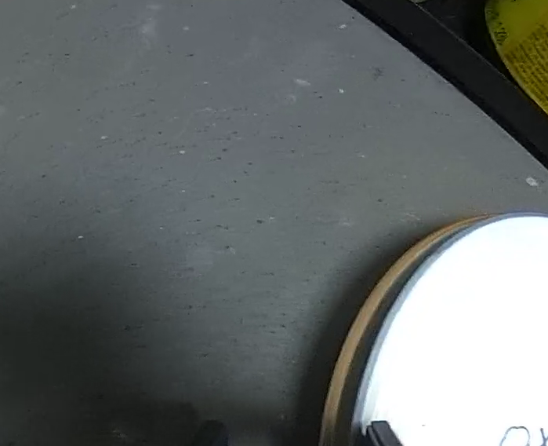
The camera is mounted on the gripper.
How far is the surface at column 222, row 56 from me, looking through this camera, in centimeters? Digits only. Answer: 23.4
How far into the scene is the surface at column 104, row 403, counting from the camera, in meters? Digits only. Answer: 0.171
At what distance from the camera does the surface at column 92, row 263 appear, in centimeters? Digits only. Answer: 18.6
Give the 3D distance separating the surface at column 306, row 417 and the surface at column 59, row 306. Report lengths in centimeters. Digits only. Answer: 9.1
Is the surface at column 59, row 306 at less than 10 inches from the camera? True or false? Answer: True.
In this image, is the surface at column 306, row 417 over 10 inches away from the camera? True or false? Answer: False.
